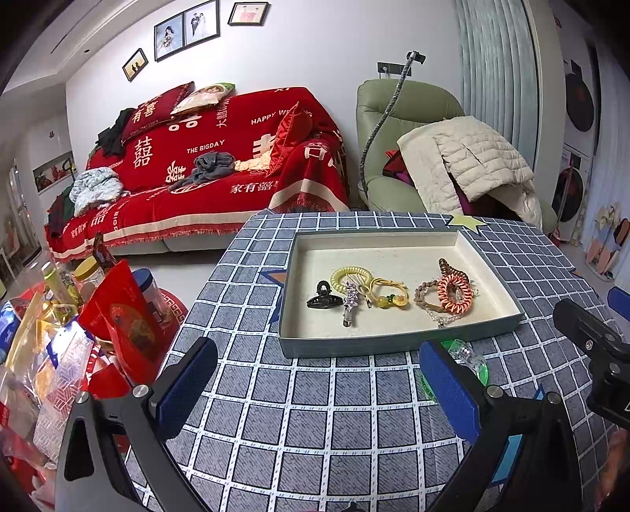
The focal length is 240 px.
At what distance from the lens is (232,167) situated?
1.27m

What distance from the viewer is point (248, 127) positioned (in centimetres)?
137.4

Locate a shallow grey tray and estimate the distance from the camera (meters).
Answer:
(398, 342), 0.223 meters

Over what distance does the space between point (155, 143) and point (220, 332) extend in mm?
1944

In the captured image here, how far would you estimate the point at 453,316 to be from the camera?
261 millimetres

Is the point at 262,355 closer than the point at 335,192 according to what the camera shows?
Yes

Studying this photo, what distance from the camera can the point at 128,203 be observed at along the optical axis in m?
1.17

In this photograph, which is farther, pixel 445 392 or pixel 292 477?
pixel 292 477

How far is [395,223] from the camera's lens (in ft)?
1.55

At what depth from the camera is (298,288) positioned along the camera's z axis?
32.5cm

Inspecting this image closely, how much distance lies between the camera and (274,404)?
20.0cm

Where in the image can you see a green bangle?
(471,360)

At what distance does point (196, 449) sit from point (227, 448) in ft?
0.10

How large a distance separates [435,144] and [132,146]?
220.1 cm

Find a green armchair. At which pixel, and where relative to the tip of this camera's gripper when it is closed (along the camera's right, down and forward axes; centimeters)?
(410, 118), offset (51.8, -88.2, 97.3)

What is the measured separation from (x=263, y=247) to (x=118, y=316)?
1.157ft

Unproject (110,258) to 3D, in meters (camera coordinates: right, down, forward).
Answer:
(-0.551, -0.028, 0.470)

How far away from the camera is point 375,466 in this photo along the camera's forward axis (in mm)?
146

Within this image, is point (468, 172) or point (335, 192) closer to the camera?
point (468, 172)

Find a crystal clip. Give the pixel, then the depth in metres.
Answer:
[349,304], 0.280 metres

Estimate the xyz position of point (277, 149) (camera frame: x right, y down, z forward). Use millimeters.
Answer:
(-197, -589, 1079)

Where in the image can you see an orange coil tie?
(455, 294)

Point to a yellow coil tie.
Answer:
(349, 275)
